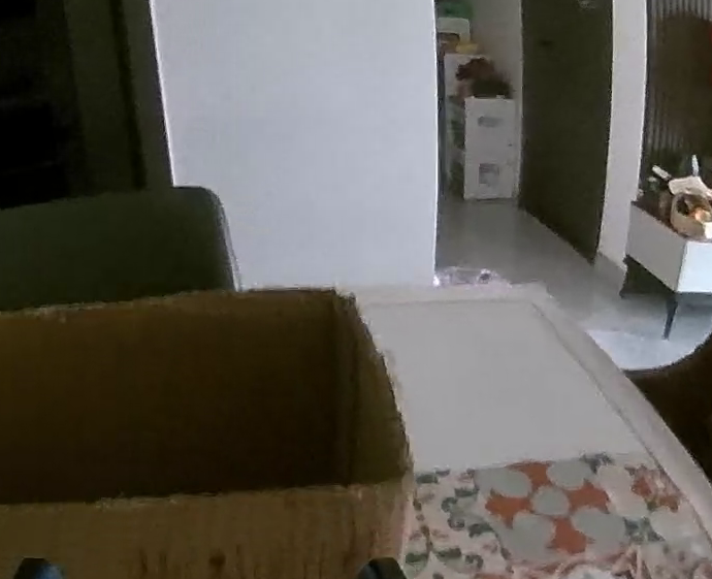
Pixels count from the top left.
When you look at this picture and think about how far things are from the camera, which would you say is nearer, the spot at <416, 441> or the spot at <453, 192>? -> The spot at <416, 441>.
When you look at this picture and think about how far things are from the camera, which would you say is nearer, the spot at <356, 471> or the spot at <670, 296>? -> The spot at <356, 471>.
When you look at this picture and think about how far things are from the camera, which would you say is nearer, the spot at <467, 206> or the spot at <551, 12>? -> The spot at <551, 12>.
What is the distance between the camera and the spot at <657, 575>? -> 0.33 meters.
